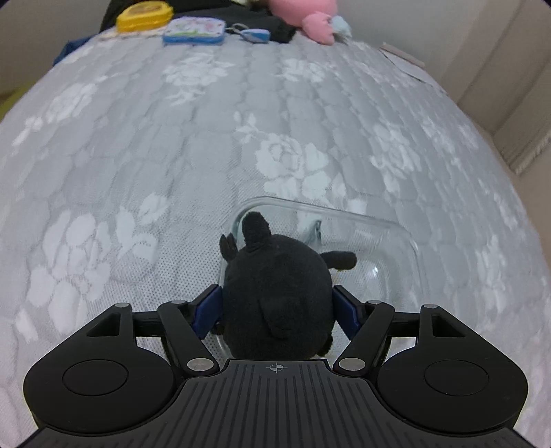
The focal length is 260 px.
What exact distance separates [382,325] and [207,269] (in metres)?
0.17

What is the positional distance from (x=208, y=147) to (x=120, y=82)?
0.25 m

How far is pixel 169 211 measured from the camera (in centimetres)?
24.2

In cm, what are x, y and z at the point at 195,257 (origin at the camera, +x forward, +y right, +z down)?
(22.6, -7.3, 2.8)

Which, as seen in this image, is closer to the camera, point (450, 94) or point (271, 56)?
point (271, 56)

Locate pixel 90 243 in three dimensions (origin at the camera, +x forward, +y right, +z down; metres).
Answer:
(0.199, -0.176, 0.015)

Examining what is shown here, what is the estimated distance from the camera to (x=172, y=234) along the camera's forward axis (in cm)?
23.0

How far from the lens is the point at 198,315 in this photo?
105mm

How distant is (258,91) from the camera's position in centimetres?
40.1

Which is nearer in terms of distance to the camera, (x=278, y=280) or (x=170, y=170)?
(x=278, y=280)

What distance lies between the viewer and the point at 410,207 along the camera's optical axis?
1.125 ft

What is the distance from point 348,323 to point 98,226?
0.23 metres

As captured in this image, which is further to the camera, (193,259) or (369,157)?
(369,157)

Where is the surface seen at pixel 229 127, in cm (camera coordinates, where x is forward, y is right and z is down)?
(33.0, -6.3, -13.6)

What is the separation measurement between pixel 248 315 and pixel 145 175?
0.695 feet

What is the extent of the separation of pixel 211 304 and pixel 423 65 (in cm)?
143.3

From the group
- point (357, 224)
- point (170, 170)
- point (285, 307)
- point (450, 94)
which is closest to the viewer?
point (285, 307)

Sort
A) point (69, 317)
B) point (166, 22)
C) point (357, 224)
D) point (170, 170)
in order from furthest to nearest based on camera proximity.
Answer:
point (166, 22) → point (357, 224) → point (170, 170) → point (69, 317)

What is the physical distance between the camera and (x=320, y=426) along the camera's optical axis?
0.04 metres

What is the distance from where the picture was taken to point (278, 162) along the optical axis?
318 millimetres

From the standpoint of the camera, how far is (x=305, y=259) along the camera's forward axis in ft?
0.44

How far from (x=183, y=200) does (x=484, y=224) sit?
1.746 feet

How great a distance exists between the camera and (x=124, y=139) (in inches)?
10.79
